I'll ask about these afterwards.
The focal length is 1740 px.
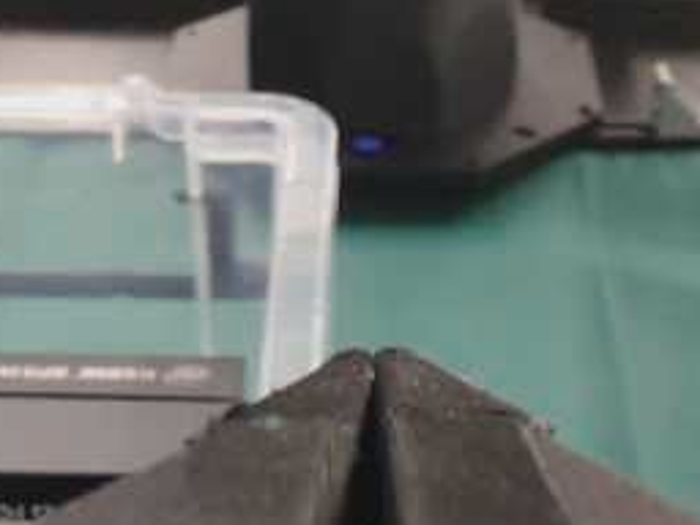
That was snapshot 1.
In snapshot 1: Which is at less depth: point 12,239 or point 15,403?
point 15,403
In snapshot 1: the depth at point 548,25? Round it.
0.87 metres
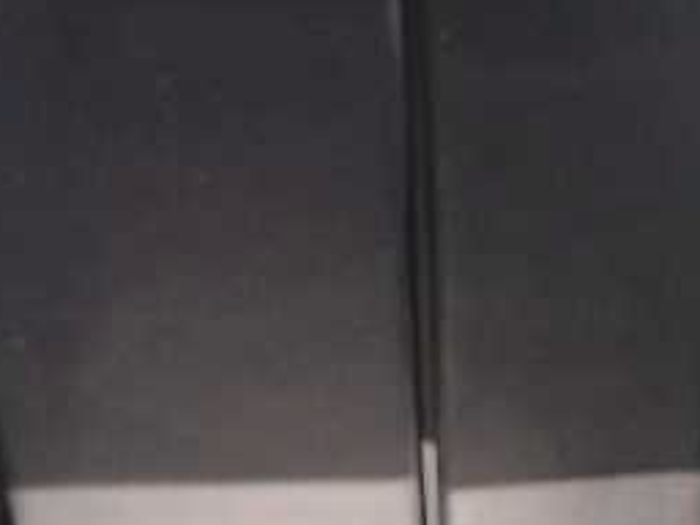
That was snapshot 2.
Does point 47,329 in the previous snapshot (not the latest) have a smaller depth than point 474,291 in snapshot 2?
no
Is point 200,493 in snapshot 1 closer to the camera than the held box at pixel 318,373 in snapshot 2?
yes
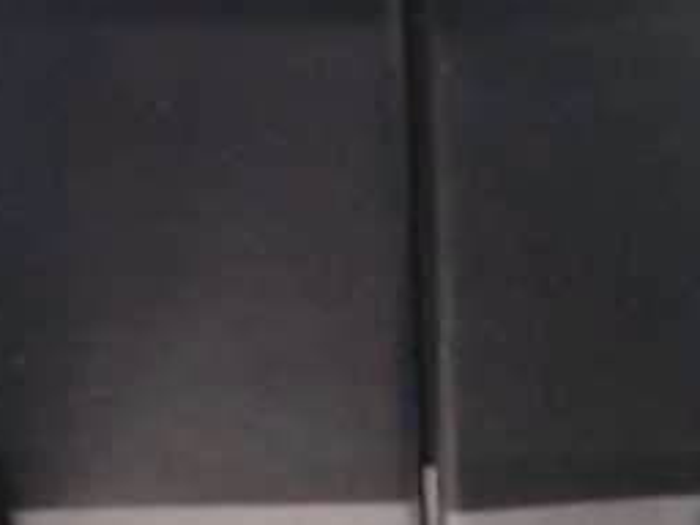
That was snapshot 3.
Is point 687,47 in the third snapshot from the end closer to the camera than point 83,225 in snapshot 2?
no
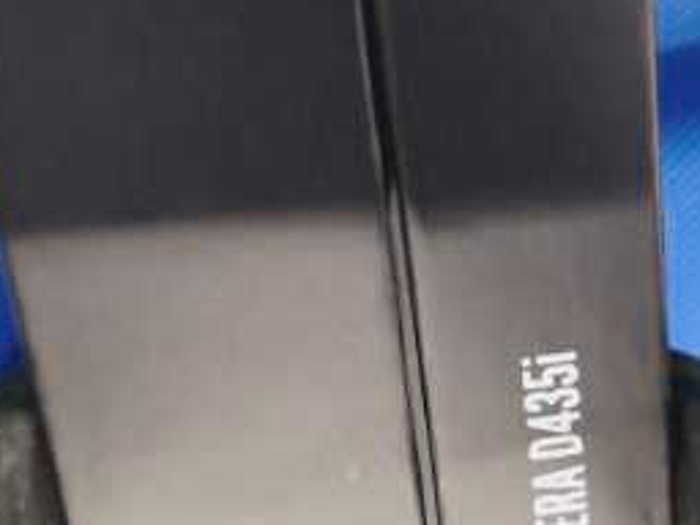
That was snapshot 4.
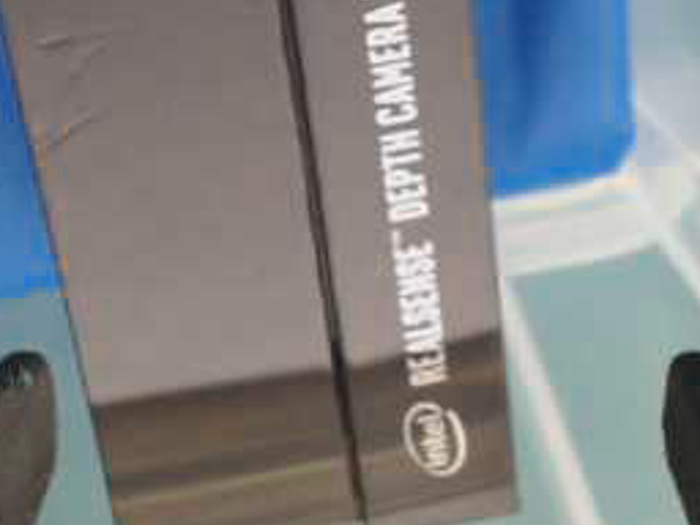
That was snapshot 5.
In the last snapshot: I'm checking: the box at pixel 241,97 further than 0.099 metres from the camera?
yes
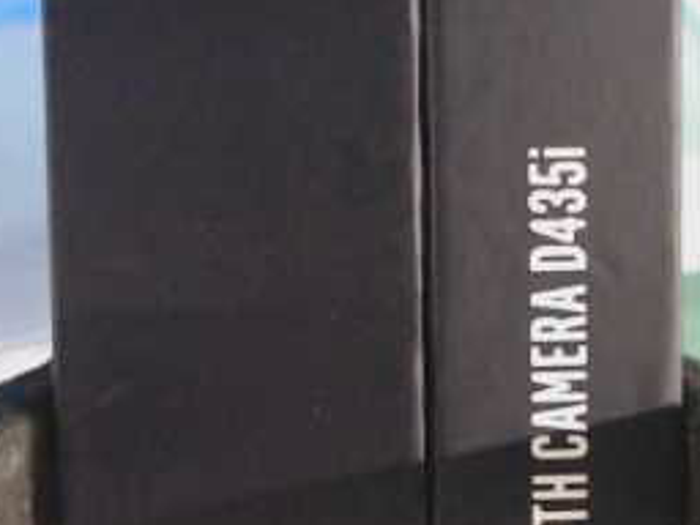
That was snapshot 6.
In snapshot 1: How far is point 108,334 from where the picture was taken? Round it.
0.54 metres
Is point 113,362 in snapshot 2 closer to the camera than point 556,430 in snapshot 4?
yes
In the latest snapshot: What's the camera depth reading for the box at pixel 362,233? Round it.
0.14 metres
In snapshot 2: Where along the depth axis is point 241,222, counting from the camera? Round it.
0.11 metres
